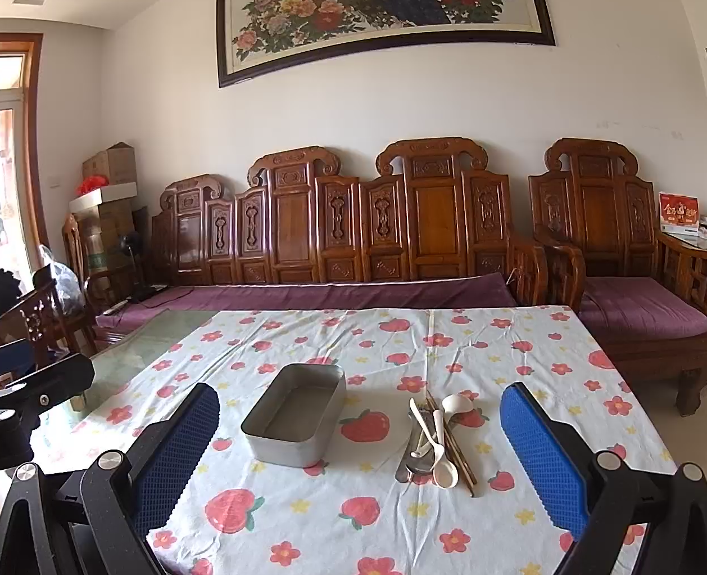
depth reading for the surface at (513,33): 1.18 m
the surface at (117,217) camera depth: 1.78 m
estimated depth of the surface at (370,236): 1.59 m
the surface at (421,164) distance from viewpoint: 1.49 m
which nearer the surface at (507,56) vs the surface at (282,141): The surface at (507,56)
